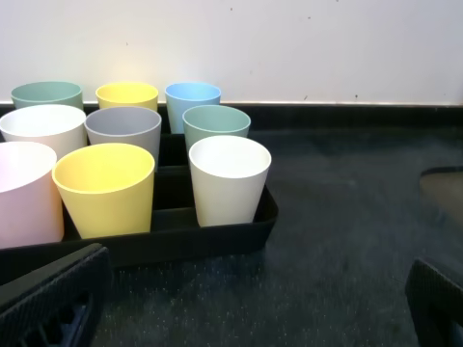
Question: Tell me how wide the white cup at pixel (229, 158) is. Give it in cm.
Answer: 6.5 cm

